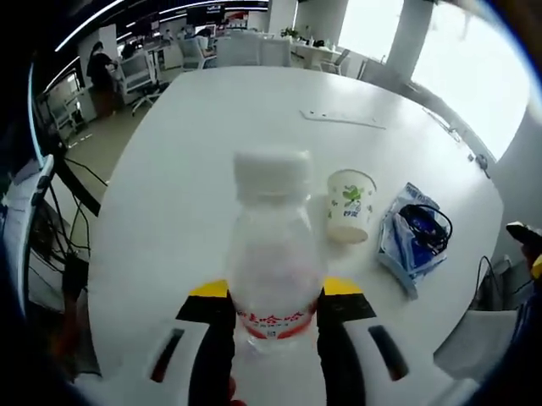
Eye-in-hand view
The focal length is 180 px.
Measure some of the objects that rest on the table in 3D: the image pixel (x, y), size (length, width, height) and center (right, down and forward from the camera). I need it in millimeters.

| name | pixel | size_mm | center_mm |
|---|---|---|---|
| white paper cup | [351, 193] | [80, 66, 62] | [100, 9, 221] |

